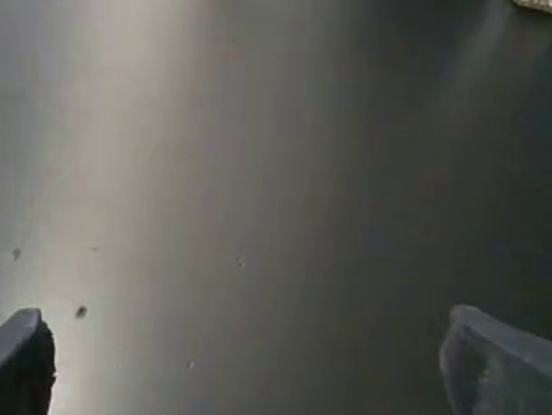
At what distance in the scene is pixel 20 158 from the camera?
0.290m

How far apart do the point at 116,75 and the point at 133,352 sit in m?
0.159

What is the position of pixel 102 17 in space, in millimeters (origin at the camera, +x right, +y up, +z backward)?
(-104, 113, -344)

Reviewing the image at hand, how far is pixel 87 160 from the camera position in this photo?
29.6 centimetres

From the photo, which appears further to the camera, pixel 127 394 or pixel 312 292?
pixel 312 292

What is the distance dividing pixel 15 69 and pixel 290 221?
0.175 meters

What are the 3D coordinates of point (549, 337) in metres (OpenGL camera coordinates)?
(0.129, -0.063, -0.298)

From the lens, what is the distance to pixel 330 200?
31.2cm

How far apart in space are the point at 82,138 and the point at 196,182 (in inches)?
2.58

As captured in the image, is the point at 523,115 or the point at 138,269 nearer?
the point at 138,269

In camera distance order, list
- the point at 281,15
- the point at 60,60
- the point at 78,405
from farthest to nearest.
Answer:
the point at 281,15, the point at 60,60, the point at 78,405

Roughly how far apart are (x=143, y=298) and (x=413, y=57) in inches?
8.67

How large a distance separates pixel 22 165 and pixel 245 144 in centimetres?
11.8

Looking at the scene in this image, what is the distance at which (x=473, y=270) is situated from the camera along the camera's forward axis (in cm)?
30.8

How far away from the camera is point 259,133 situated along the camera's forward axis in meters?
0.324

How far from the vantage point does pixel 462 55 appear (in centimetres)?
37.9

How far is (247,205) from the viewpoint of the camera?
0.988ft

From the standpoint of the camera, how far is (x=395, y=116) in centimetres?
34.6

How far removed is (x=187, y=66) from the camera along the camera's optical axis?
0.337 metres

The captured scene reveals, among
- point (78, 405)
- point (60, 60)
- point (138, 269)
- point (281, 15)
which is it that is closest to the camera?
point (78, 405)

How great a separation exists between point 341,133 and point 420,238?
7.2 centimetres

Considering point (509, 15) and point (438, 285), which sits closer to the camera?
point (438, 285)

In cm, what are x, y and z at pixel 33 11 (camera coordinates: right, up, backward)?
(-14.4, 11.6, -33.7)
